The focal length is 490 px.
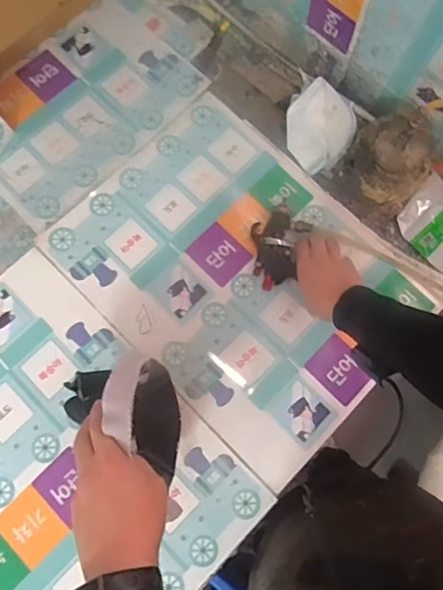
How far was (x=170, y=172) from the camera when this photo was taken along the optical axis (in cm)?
82.4

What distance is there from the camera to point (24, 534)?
2.391 feet

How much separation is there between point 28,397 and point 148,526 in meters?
0.40

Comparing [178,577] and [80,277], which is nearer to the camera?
[178,577]

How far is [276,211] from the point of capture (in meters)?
0.78

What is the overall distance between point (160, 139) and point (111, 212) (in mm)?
152

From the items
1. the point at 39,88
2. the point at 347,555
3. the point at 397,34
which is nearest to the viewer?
the point at 347,555

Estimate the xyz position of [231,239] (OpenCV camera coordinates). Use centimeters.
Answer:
(1.6, -9.0, 79.5)

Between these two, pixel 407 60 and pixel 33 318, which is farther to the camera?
pixel 33 318

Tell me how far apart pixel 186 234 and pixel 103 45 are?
39.6cm

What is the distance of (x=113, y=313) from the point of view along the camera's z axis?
77.9 cm

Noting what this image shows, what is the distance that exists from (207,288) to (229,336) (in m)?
0.08

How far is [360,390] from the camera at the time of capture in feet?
2.44

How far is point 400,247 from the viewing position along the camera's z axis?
792mm

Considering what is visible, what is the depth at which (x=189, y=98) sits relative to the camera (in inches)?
33.23

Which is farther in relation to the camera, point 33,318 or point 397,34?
point 33,318

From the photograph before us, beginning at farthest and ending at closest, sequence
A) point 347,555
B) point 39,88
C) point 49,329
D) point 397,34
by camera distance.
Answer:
point 39,88
point 49,329
point 397,34
point 347,555

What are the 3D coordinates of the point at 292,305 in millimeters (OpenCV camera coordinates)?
(111, 16, 766)

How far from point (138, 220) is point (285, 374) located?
34.0 centimetres

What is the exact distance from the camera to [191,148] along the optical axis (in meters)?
0.83

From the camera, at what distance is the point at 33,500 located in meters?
0.73

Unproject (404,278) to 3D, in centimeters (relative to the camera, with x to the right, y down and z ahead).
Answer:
(28.9, -2.7, 76.5)

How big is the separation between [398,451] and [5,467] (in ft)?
3.62
